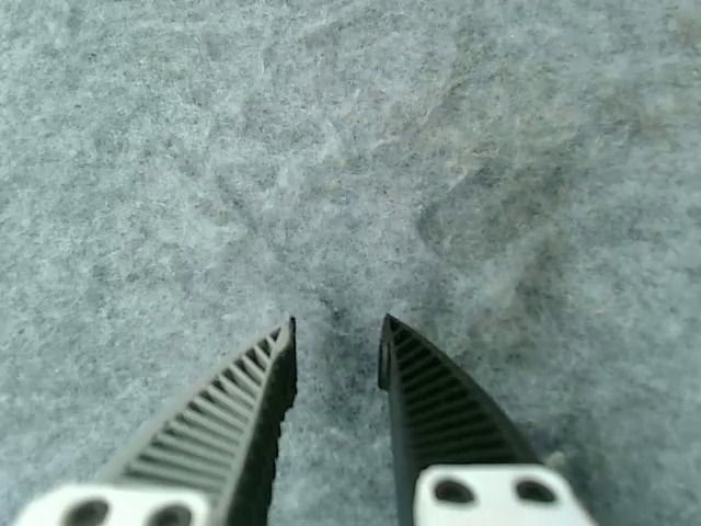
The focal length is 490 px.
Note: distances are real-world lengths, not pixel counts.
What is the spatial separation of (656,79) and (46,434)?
0.733ft

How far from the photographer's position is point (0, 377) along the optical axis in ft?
0.50

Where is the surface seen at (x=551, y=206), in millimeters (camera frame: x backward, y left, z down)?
(-155, -63, -19)

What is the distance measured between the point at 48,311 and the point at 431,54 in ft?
0.50

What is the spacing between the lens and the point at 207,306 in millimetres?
152

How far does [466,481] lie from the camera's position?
0.247ft

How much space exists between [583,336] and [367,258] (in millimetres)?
66

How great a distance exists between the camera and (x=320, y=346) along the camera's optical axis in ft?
0.48

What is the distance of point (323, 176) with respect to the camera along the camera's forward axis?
162 mm

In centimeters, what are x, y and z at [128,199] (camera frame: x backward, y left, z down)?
(-16.5, 7.4, -2.2)

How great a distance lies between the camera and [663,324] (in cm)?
14.2

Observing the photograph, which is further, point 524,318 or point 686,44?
point 686,44

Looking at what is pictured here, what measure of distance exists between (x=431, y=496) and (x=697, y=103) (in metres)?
0.16

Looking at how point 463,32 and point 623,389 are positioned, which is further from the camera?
point 463,32

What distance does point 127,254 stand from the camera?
15.9 centimetres

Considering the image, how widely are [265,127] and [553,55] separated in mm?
103

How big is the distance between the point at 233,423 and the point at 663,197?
143 millimetres

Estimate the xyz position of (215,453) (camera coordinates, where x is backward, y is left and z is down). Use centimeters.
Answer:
(-8.5, 2.3, 3.2)

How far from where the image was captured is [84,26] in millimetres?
189

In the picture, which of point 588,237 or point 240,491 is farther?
point 588,237

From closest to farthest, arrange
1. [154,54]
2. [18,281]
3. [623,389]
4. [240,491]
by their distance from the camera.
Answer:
[240,491] < [623,389] < [18,281] < [154,54]

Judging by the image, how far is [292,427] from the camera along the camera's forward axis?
0.14 metres

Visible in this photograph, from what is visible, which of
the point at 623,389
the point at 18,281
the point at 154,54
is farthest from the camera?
the point at 154,54
